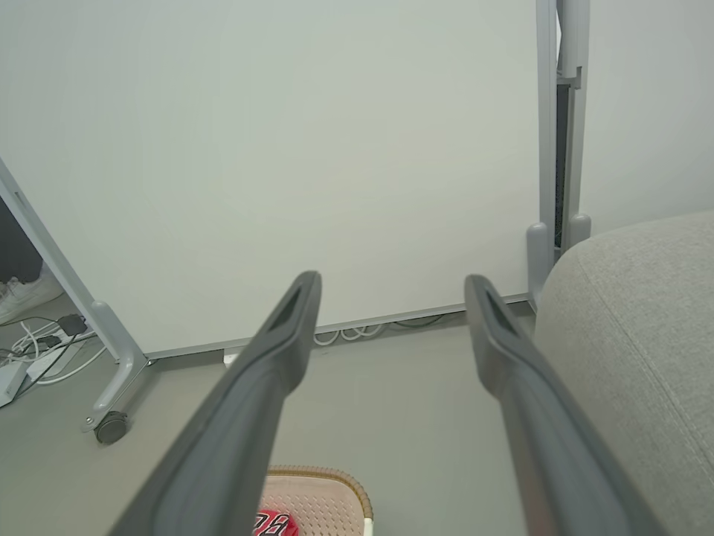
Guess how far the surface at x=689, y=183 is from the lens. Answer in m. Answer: Approximately 0.59 meters
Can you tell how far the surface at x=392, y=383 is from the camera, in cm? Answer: Approximately 74 centimeters
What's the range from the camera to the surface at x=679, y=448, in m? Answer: Approximately 0.20 meters
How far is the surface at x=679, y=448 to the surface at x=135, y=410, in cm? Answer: Approximately 101 centimeters
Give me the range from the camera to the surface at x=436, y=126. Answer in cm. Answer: Approximately 59 centimeters
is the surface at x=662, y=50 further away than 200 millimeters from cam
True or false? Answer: True
